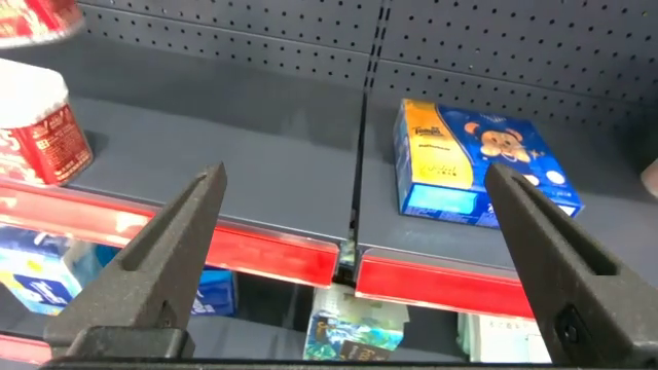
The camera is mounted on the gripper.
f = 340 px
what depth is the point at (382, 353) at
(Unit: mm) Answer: 532 mm
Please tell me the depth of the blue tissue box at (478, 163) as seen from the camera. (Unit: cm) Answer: 33.0 cm
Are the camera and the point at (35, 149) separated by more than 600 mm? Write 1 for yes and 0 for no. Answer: 0
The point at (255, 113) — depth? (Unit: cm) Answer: 43.3 cm
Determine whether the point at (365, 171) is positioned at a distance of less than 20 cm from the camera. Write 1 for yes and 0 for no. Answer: 0
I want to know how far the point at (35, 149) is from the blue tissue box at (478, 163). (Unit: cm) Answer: 38.9 cm
